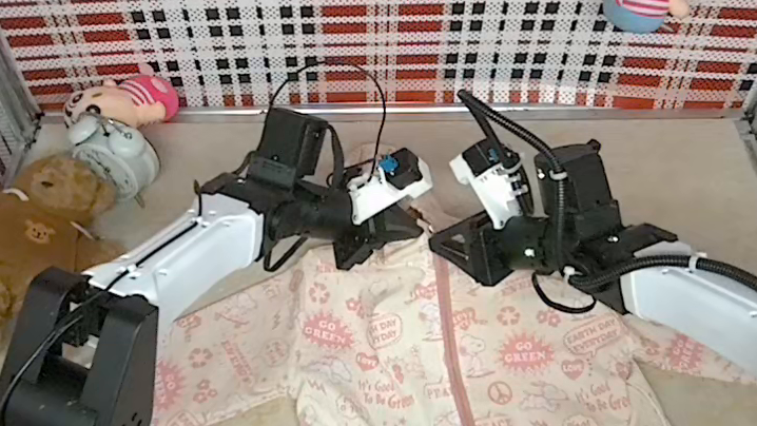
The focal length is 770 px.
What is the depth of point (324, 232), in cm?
81.1
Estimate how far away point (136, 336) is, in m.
0.51
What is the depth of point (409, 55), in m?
1.23
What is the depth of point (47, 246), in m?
1.00
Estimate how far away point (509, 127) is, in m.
0.71
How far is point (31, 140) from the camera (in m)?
1.23
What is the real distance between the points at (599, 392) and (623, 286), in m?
0.30
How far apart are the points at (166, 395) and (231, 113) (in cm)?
53.3
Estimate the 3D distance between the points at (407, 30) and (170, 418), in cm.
65.4
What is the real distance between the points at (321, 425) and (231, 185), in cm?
33.9
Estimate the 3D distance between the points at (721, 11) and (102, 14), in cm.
91.2
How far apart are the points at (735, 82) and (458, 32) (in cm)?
45.9
